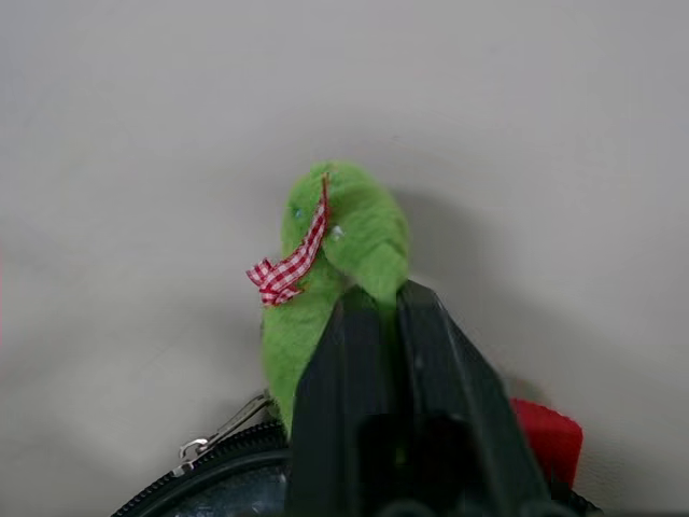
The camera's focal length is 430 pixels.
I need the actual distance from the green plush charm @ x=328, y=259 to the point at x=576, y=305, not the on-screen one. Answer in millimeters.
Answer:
75 mm.
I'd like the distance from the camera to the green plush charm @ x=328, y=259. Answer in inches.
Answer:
3.8 in.
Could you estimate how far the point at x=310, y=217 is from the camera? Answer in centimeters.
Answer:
10.2 cm.
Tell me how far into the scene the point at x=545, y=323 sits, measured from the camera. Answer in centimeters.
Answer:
12.0 cm.
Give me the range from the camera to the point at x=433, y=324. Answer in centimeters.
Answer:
7.1 cm.
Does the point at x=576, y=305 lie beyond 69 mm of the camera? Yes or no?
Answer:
Yes.
